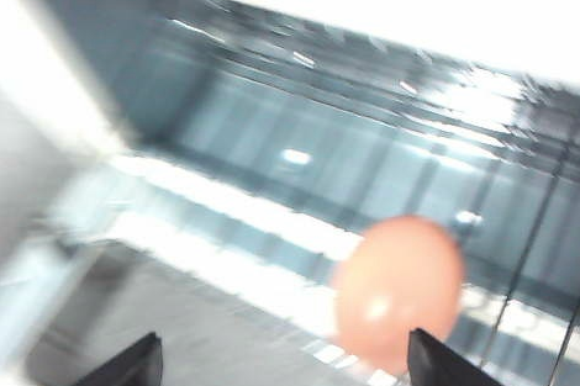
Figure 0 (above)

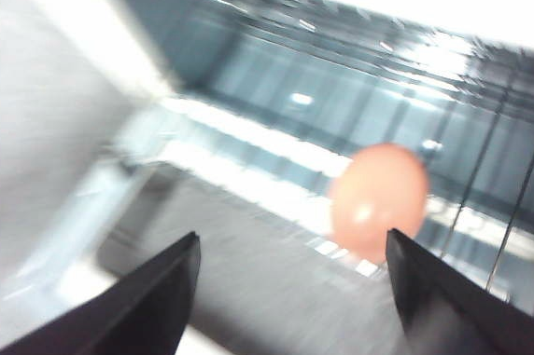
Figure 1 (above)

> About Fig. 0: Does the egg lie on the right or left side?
Right.
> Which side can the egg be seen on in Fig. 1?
Right.
